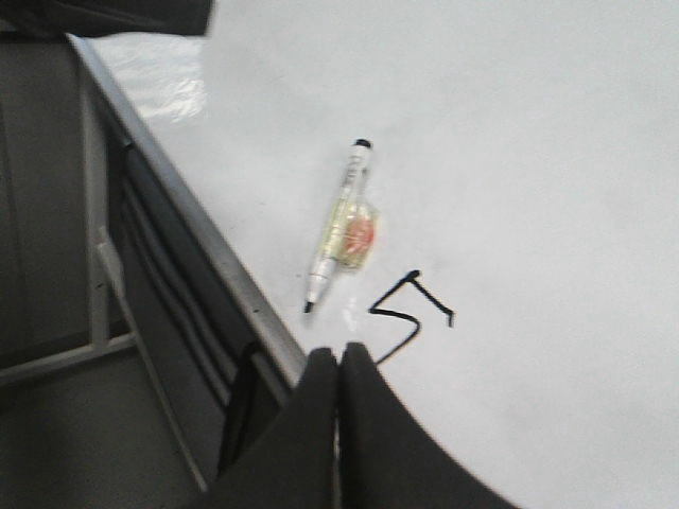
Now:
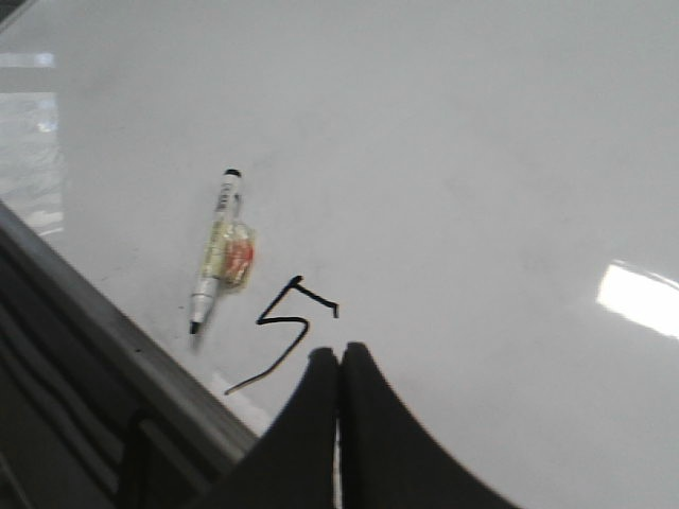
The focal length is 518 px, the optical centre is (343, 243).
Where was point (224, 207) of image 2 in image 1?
[350, 183]
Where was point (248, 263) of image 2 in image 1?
[367, 246]
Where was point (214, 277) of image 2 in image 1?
[332, 258]
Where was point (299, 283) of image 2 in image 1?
[416, 279]
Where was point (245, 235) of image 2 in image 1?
[368, 216]
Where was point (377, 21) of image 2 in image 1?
out of view
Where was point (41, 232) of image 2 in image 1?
[178, 164]
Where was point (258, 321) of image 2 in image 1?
[370, 310]
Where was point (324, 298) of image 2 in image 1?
[440, 302]
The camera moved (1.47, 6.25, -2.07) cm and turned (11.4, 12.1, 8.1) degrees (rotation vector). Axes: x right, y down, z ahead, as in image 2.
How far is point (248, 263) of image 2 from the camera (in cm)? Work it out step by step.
Match in image 1: (367, 246)
Lens distortion: small
With the camera's turn undone = (367, 246) rotated by (-11.4, -12.1, -8.1) degrees = (264, 356)
Parallax in y = 356 - 263 = 93 px
Pixels from centre = 356 - 243 = 113 px
Depth = (focal length * move down - pixels from centre * move ahead) / parallax = (518 * 6.25 - 113 * (-2.07)) / 93 = (3237.5 - (-233.91)) / 93 = 3471.41 / 93 = 37.3 cm
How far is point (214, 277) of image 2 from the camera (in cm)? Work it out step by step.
Match in image 1: (332, 258)
Lens distortion: small
With the camera's turn undone = (332, 258) rotated by (-11.4, -12.1, -8.1) degrees = (229, 375)
Parallax in y = 375 - 277 = 98 px
Pixels from centre = 375 - 243 = 132 px
Depth = (focal length * move down - pixels from centre * move ahead) / parallax = (518 * 6.25 - 132 * (-2.07)) / 98 = (3237.5 - (-273.24)) / 98 = 3510.74 / 98 = 35.8 cm
